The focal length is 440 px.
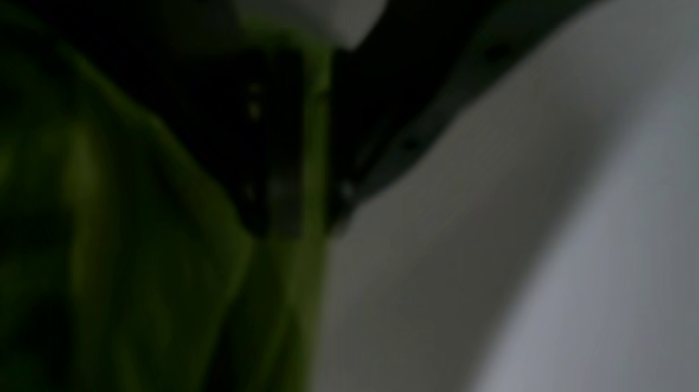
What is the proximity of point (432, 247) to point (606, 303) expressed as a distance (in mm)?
55

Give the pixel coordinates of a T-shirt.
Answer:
(14,224)

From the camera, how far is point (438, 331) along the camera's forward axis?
0.478ft

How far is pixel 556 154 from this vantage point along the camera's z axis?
0.504ft

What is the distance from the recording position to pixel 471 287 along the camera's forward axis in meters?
0.148

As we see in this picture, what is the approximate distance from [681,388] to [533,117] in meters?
0.096

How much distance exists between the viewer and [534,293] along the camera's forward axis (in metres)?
0.151

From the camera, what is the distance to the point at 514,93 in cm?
15.2

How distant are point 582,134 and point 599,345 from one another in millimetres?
66

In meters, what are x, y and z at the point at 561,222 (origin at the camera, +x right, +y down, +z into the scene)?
(0.067, 0.008, 0.153)

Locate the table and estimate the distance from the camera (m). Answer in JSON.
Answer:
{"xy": [618, 251], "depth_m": 0.155}

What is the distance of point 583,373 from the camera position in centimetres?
15.4

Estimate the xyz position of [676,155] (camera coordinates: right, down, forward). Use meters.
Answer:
(0.103, -0.013, 0.158)

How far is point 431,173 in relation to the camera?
0.147m

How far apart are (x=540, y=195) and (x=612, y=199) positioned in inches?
0.84

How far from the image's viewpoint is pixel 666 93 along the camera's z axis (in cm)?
15.9
